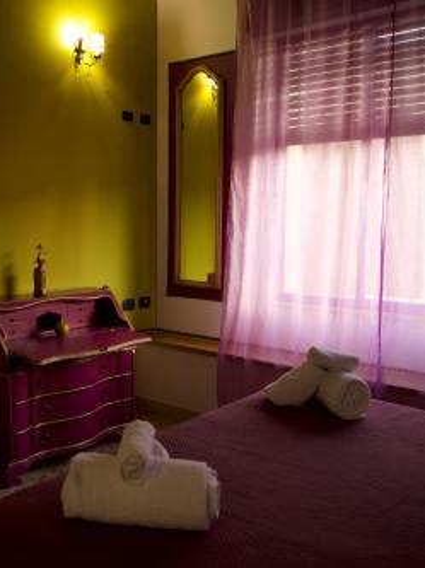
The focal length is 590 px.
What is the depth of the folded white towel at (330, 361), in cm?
232.0
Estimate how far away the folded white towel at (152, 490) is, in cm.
138.5
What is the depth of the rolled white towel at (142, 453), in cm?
144.4
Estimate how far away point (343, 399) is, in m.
2.148
